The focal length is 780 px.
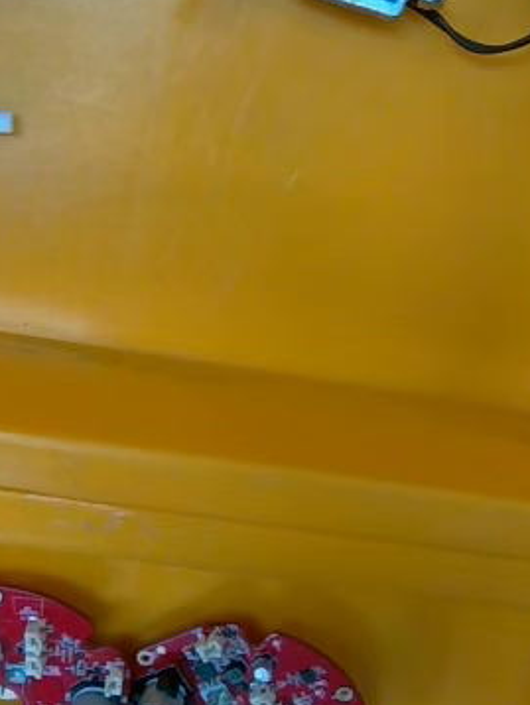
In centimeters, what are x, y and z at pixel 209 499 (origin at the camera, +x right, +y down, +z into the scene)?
(-1.3, 3.4, 17.6)

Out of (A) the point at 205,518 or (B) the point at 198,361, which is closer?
(A) the point at 205,518

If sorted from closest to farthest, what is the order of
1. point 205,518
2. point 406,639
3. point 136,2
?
point 205,518, point 136,2, point 406,639

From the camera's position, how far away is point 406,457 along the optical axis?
0.200 metres

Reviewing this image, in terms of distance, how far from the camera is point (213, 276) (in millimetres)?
233

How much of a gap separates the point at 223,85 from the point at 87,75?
0.124ft

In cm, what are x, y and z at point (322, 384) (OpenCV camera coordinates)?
(1.8, 1.0, 24.3)

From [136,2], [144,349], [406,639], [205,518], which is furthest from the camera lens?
[406,639]

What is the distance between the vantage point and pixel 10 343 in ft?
0.748

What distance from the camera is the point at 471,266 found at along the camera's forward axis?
238 mm

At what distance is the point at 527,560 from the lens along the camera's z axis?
0.626ft

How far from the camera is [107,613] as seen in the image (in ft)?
0.828

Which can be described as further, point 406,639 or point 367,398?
point 406,639

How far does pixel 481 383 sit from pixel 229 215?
9.4 centimetres

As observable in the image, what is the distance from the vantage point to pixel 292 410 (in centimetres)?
21.8

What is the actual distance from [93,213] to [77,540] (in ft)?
0.321

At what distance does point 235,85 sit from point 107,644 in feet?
0.599

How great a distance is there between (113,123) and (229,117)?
0.033m

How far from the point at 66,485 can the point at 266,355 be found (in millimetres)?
87

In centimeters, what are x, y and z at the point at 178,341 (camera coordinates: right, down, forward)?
(-2.7, -0.3, 23.7)

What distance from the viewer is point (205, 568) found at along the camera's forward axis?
18.0 cm

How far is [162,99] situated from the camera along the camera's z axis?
0.220 m

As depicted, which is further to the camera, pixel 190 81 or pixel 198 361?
pixel 198 361
